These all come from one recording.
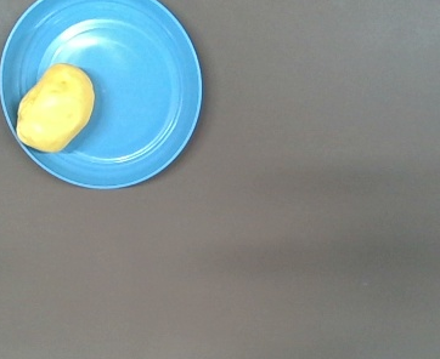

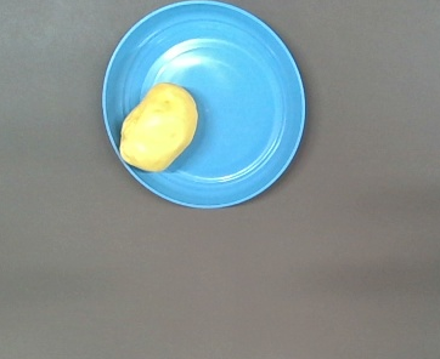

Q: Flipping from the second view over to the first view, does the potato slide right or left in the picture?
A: left
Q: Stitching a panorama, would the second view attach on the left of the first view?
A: yes
